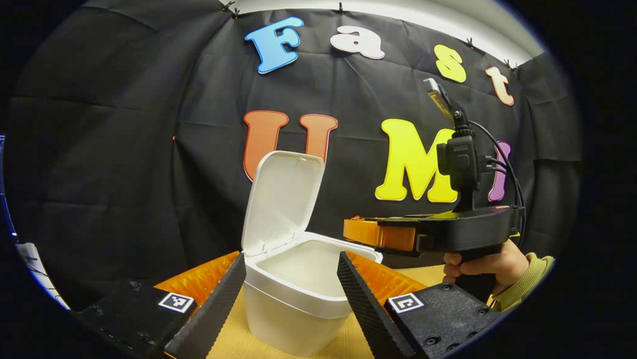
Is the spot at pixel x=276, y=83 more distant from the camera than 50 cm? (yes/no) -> Yes
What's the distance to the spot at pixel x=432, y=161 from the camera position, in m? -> 0.622 m
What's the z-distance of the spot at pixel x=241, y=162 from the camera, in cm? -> 63.0 cm
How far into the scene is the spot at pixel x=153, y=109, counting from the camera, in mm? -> 454 mm
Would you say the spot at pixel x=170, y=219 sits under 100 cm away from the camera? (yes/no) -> Yes
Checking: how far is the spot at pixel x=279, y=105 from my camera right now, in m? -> 0.639 m
